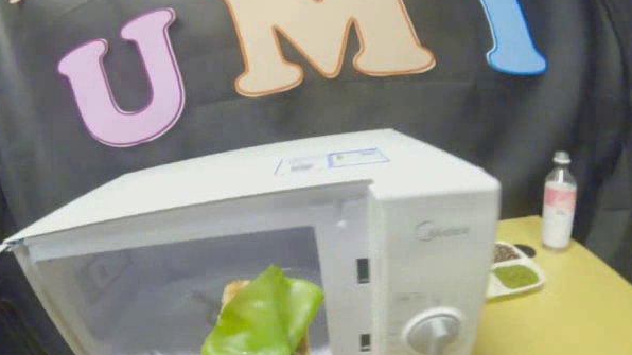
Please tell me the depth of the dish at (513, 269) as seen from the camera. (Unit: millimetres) 461 mm
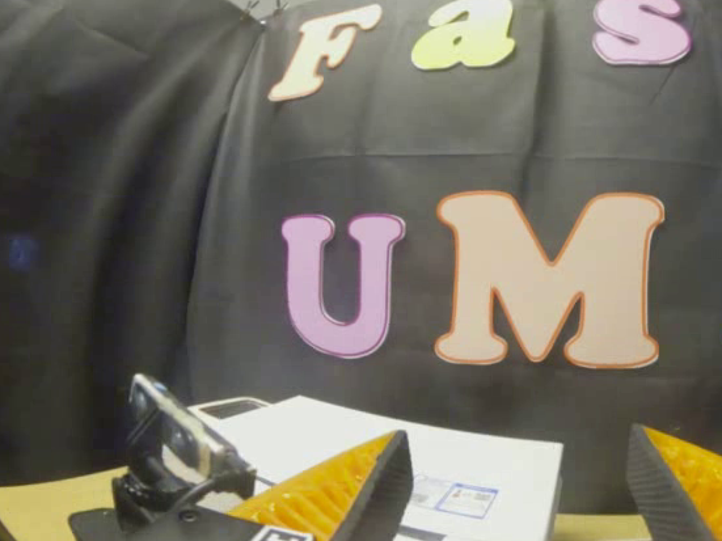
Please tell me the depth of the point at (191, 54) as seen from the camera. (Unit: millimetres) 964 mm
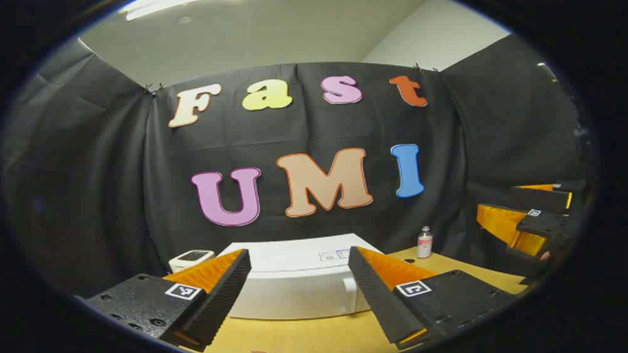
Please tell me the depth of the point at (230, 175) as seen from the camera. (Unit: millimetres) 705 mm
